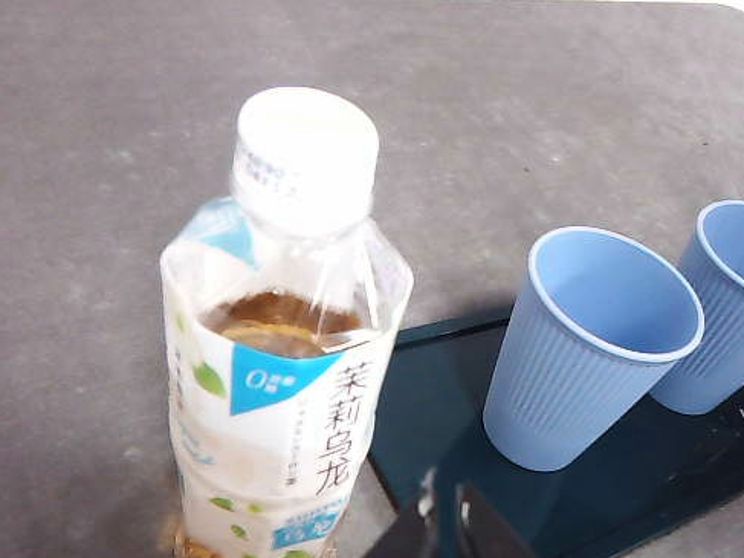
**Question:** Please say distance from gripper finger tip until the jasmine bottle near (284, 355). Use centimeters.
**Answer:** 5.8 cm

